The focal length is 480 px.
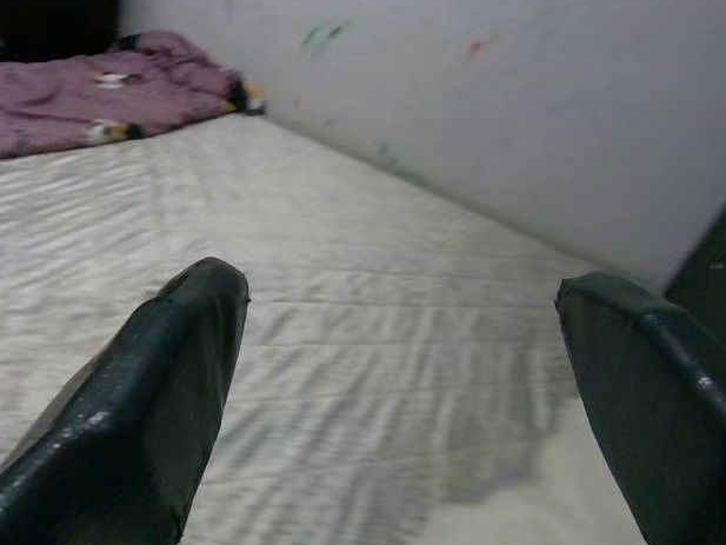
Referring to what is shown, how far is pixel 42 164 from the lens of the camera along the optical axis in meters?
0.86

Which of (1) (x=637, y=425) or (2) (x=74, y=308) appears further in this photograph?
(2) (x=74, y=308)

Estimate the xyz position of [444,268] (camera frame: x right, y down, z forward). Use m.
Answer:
(0.164, -0.007, 0.970)

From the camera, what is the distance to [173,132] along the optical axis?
3.773 feet

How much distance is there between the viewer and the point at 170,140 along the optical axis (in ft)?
3.62

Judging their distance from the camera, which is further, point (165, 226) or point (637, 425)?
point (165, 226)

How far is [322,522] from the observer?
1.528ft

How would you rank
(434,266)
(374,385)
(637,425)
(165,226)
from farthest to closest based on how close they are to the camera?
(434,266) > (165,226) > (374,385) > (637,425)

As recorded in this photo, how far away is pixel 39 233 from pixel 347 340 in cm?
47.4

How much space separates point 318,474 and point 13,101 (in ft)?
3.18

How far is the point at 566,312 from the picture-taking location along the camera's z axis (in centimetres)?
10.1

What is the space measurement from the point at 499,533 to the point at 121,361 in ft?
1.25

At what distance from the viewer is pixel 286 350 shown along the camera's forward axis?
2.122 feet

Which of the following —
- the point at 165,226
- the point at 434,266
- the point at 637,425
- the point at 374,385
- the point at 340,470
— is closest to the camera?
the point at 637,425

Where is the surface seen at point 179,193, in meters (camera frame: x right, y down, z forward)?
(-0.349, -0.150, 0.913)

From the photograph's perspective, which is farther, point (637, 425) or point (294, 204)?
point (294, 204)

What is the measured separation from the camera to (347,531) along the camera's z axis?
0.47 meters

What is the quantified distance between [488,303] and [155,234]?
60.2cm

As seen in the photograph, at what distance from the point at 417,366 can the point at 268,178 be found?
0.60 meters

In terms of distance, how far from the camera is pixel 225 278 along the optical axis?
8.9cm

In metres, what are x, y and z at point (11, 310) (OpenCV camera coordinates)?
(-0.416, 0.044, 0.571)

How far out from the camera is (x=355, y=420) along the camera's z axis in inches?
22.94

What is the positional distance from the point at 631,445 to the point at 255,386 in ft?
1.79
